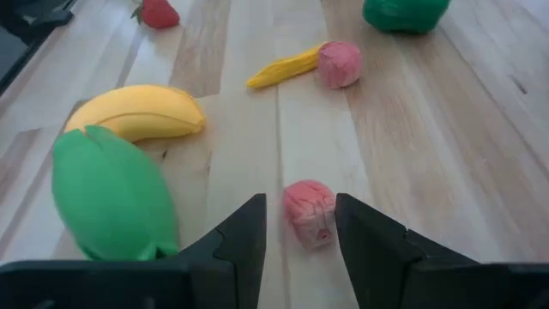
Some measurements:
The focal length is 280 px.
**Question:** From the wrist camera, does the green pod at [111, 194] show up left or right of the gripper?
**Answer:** left

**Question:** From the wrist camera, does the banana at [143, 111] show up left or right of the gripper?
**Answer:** left

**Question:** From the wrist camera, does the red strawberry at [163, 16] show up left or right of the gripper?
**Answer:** left

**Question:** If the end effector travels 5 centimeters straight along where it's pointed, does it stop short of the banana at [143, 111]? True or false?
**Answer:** True.

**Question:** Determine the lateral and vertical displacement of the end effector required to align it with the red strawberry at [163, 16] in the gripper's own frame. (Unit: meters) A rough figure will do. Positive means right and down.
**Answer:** [-0.12, -0.09]

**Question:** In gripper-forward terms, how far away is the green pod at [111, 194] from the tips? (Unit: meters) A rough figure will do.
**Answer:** 0.01

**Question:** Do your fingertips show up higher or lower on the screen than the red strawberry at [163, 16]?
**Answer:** Lower.

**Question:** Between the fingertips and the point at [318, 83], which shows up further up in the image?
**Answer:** The point at [318, 83].

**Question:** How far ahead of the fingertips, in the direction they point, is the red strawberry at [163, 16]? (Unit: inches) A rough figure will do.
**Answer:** 8

